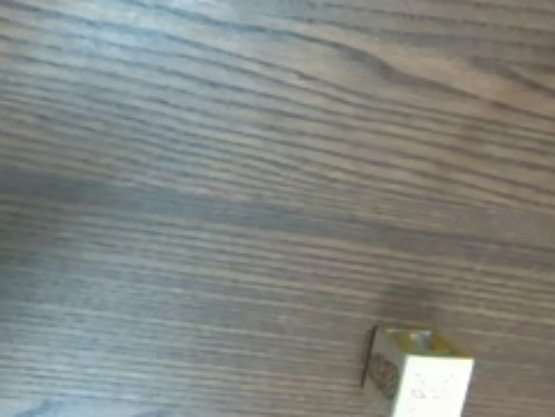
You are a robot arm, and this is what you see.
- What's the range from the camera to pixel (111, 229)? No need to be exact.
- 28 centimeters from the camera.
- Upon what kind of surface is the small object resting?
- A dark wood-grain surface
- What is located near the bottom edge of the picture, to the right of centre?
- It is a small pale box-like object with a yellowish top and markings on its sides.
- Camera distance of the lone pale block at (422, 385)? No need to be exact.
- It's roughly 31 centimeters from the lens.
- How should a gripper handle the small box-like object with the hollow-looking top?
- It should grasp opposite sides gently, using only light force in case the object is easily crushed.
